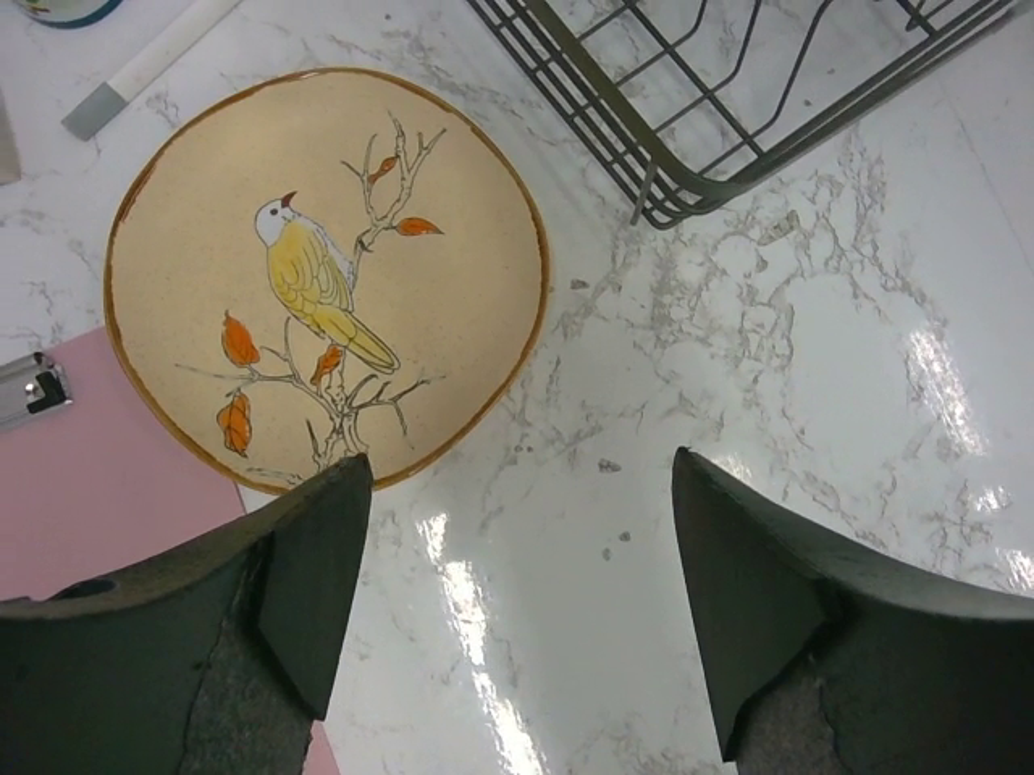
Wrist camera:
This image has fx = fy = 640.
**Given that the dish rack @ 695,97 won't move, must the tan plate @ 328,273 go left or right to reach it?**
right

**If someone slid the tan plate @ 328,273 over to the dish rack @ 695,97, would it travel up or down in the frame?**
up

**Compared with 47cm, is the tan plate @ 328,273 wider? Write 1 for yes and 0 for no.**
0

